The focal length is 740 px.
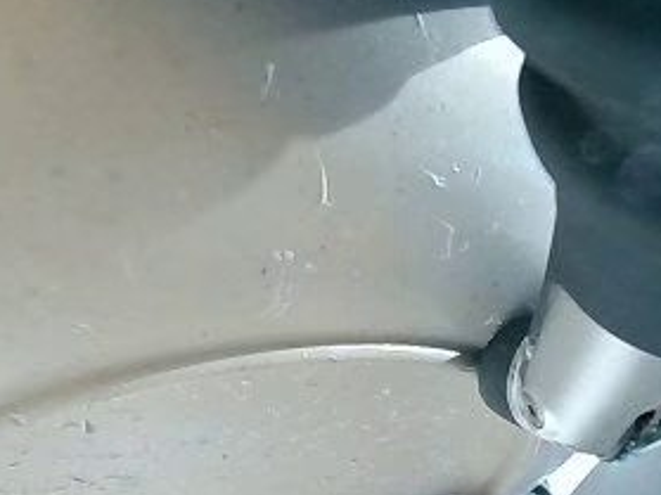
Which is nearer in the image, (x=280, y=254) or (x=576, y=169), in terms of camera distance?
(x=576, y=169)

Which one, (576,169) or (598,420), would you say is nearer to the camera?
(576,169)

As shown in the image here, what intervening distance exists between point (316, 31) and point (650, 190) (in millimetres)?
46

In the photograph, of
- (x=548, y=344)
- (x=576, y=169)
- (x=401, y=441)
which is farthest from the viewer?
(x=401, y=441)

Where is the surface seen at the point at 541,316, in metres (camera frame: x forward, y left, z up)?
(0.121, -0.035, -0.011)

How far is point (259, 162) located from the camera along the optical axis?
119mm

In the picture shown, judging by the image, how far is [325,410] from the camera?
0.14 metres

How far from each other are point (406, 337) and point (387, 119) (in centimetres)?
3.9

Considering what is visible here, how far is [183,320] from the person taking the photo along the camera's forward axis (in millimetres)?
126

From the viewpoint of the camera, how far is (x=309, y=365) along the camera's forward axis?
0.410ft

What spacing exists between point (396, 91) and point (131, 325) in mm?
58

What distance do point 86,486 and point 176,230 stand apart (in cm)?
6.6

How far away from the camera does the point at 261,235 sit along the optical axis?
0.411 ft

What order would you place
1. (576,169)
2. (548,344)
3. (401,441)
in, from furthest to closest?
(401,441)
(548,344)
(576,169)

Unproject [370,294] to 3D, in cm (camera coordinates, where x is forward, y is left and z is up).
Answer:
(11.6, -0.6, -0.8)

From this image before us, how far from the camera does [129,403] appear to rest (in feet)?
0.45

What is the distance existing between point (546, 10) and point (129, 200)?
0.07 metres

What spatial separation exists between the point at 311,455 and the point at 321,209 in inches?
2.64

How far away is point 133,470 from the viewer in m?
0.15

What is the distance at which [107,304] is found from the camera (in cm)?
12.0

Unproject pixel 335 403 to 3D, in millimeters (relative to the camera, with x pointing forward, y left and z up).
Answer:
(139, -1, -30)

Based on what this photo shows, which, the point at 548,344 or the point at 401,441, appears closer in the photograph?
the point at 548,344

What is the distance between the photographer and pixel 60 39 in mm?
90
